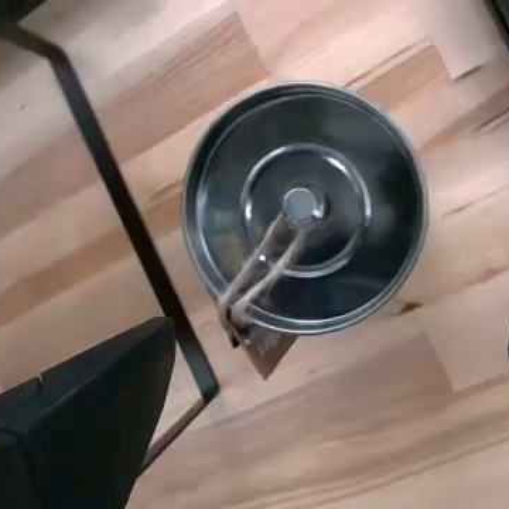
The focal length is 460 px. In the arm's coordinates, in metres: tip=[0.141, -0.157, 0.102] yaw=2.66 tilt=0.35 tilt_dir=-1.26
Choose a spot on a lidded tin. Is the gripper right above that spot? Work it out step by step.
Lidded tin: at (303, 209)
Spot straight below the gripper: (369, 302)
Offset right in the image ≈ -0.021 m
Offset up in the image ≈ 0.029 m
Image right, in the arm's axes = (cos(yaw), sin(yaw)) = (cos(2.66), sin(2.66)) = (-0.886, 0.463)
Image up, in the arm's axes = (-sin(yaw), cos(yaw)) = (-0.463, -0.886)
Move = offset right · image right + offset up · image up = -0.021 · (-0.886, 0.463) + 0.029 · (-0.463, -0.886) = (0.005, -0.035) m
New position = tip + move = (0.141, -0.157) + (0.005, -0.035) = (0.146, -0.192) m
Distance to move = √(0.005² + (-0.035)²) = 0.035 m
Lined up (within 0.02 m)? 0.035 ≥ 0.02, so no
